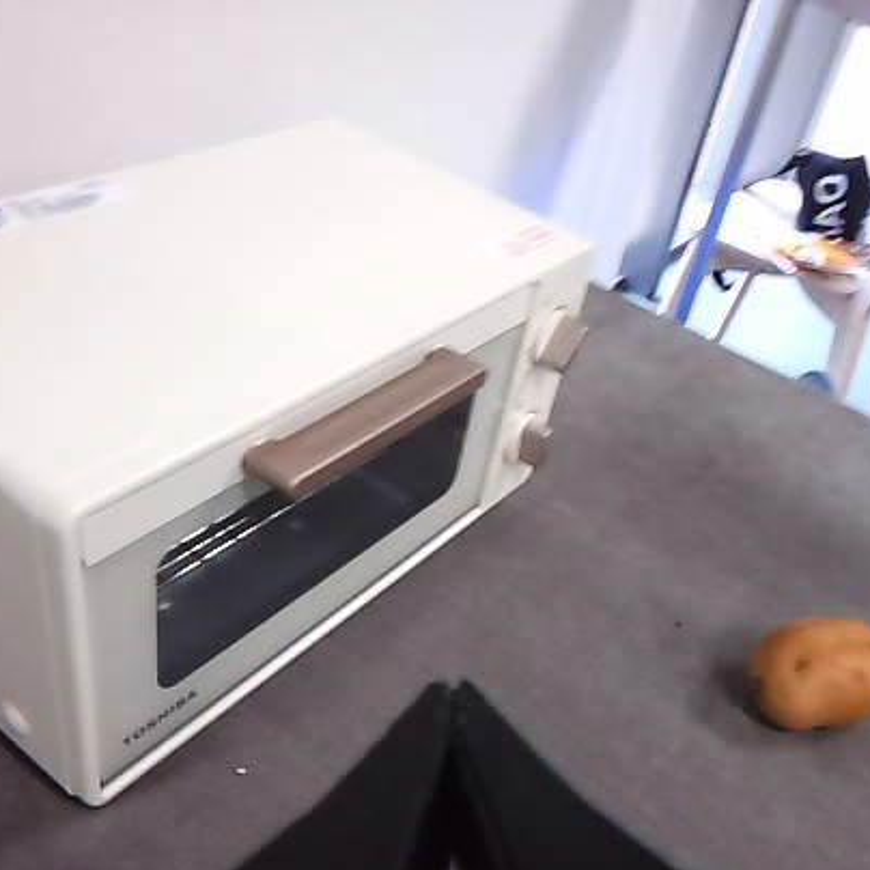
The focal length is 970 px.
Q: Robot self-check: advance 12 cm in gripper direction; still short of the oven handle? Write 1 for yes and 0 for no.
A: 1
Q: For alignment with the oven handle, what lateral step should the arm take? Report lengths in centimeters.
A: 6.0 left
